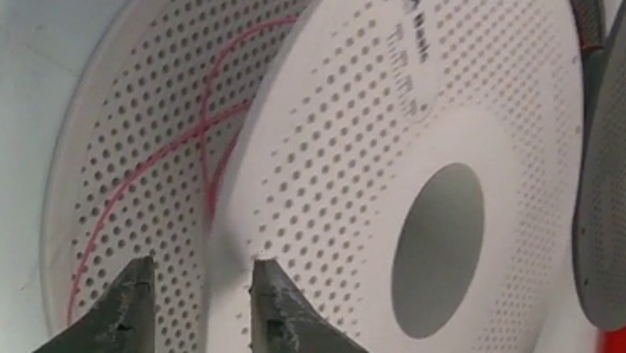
Check if the surface at 354,298 is closer to camera than the surface at 569,185.
=> Yep.
What's the distance to the surface at 450,126 from the camera position in centimetres?
=> 21.3
Based on this photo, what's the distance between the surface at 450,126 and the surface at 599,210 in centimetres?
=> 14.5
